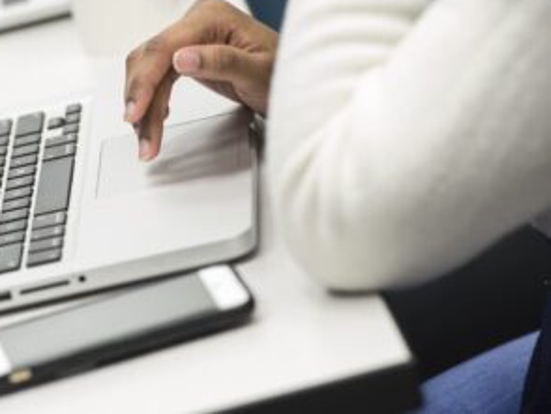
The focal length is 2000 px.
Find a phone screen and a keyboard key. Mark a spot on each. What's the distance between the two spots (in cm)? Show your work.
Phone screen: pixel (107, 321), depth ≈ 98.5 cm
Keyboard key: pixel (55, 186), depth ≈ 109.4 cm
Difference in the image plane ≈ 7.0 cm
Depth difference = 109.4 - 98.5 = 10.9 cm
Straight-line distance = √(difference in the image plane² + depth difference²) = √(7.0² + 10.9²) = 13.0 cm
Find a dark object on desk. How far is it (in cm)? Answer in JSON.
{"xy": [105, 330], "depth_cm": 98.0}
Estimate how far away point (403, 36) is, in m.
0.936
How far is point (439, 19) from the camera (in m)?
0.898
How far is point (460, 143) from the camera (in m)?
0.889
